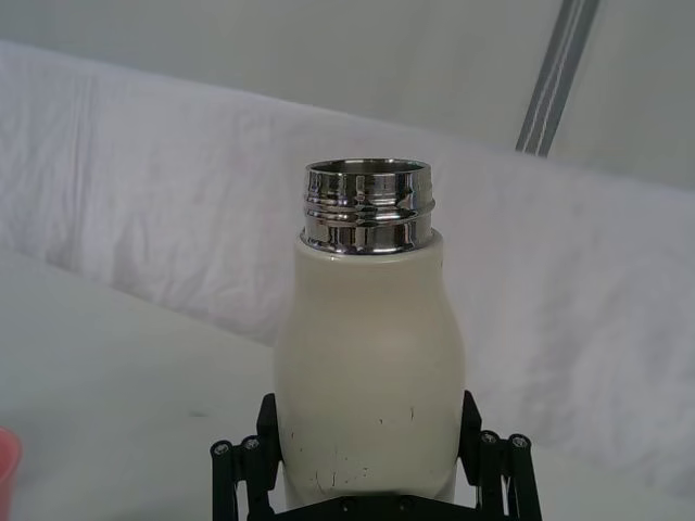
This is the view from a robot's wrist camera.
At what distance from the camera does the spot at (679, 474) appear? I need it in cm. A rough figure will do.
It's about 50 centimeters away.
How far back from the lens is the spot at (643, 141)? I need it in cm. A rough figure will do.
The spot at (643, 141) sits about 65 centimeters away.
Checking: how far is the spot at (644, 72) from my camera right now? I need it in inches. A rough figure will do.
Roughly 25 inches.
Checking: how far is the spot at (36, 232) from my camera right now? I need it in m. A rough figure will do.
I'd say 0.72 meters.
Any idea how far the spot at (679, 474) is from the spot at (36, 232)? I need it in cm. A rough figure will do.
100 centimeters or so.
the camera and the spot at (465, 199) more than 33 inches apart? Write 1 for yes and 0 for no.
0
